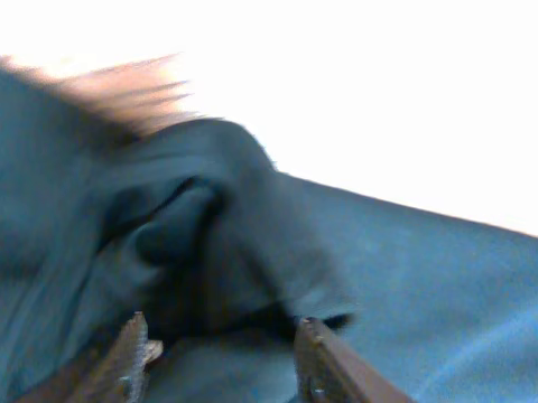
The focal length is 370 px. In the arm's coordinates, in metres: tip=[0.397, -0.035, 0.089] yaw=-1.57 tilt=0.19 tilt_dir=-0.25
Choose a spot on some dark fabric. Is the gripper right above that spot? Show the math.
Dark fabric: pixel (487, 286)
Going straight down, the gripper lands at: (213, 217)
Error right in the image ≈ 0.159 m
Error up in the image ≈ -0.043 m
Image right, in the arm's axes = (cos(yaw), sin(yaw)) = (cos(-1.57), sin(-1.57)) = (0.001, -1.000)
Image up, in the arm's axes = (-sin(yaw), cos(yaw)) = (1.000, 0.001)
Move = error right * image right + error up * image up = 0.159 * (0.001, -1.000) + (-0.043) * (1.000, 0.001) = (-0.043, -0.159) m
Goal = tip + move = (0.397, -0.035) + (-0.043, -0.159) = (0.354, -0.194) m
Length of the move = sqrt((-0.043)^2 + (-0.159)^2) = 0.165 m
Lined up (within 0.02 m)? 0.165 >= 0.02, so no
